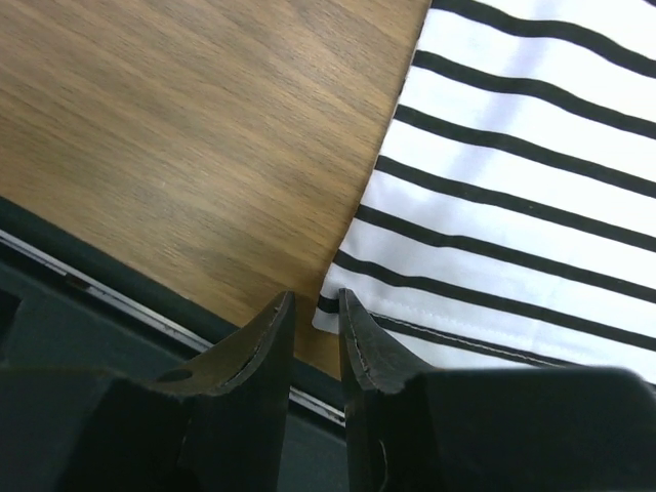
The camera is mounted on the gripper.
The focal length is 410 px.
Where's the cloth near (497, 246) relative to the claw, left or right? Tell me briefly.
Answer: Confirmed: right.
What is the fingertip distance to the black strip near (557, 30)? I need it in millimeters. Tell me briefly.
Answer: Roughly 124 mm.
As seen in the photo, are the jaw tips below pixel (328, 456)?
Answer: No.
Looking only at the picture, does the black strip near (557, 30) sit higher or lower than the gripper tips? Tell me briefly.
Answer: In the picture, the black strip near (557, 30) appears higher than the gripper tips.
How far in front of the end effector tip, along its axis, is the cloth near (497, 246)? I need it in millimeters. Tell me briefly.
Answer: Estimated 17 mm.
